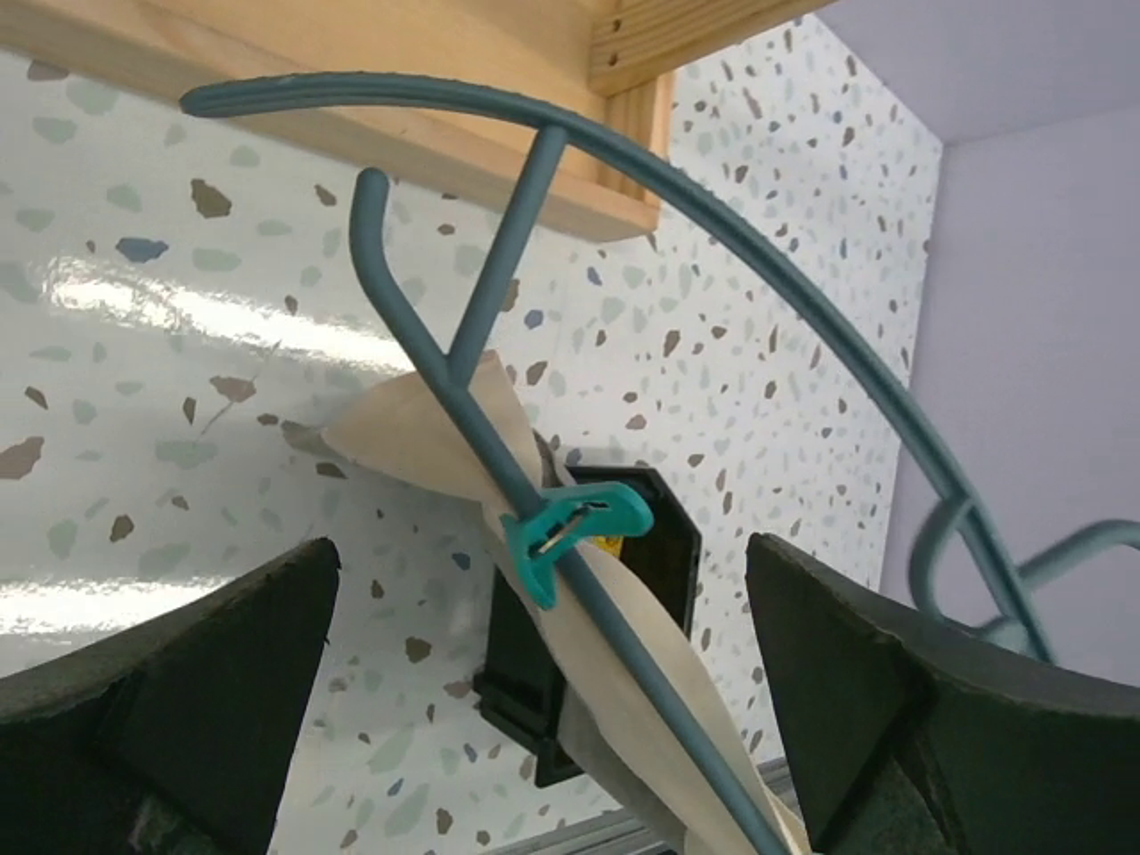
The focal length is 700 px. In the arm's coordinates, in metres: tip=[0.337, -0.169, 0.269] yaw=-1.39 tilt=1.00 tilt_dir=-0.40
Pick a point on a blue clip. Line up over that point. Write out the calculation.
Blue clip: at (611, 508)
Going straight down, the gripper lands at: (541, 547)
Gap right in the image ~ 0.009 m
Gap up in the image ~ 0.010 m
Image right, in the arm's axes = (cos(yaw), sin(yaw)) = (cos(-1.39), sin(-1.39)) = (0.180, -0.984)
Image up, in the arm's axes = (-sin(yaw), cos(yaw)) = (0.984, 0.180)
Move = gap right * image right + gap up * image up = 0.009 * (0.180, -0.984) + 0.010 * (0.984, 0.180) = (0.011, -0.007) m
Target = tip + move = (0.337, -0.169) + (0.011, -0.007) = (0.348, -0.176) m
Distance to move = sqrt(0.011**2 + (-0.007)**2) = 0.013 m
Already lined up (within 0.02 m)? 0.013 < 0.02, so yes
